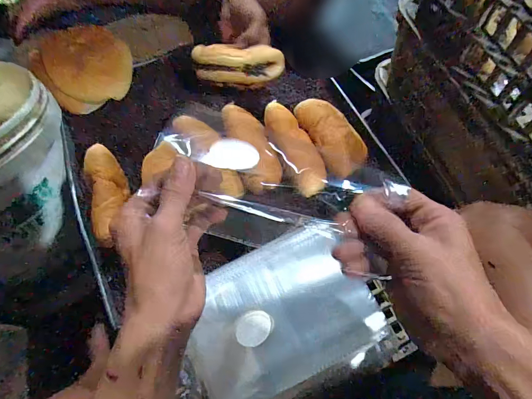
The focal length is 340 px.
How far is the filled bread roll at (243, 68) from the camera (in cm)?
51.3
